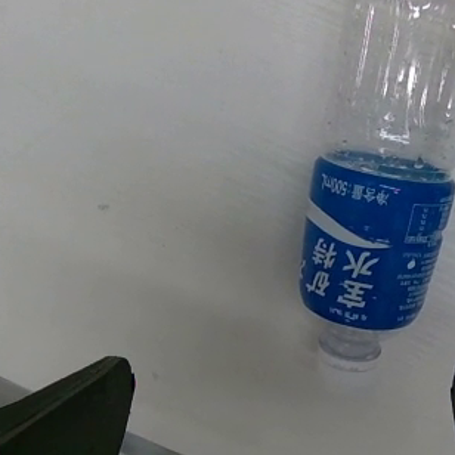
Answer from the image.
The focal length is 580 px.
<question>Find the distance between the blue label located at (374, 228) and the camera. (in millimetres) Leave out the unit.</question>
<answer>242</answer>
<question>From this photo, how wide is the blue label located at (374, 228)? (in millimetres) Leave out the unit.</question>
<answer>60</answer>
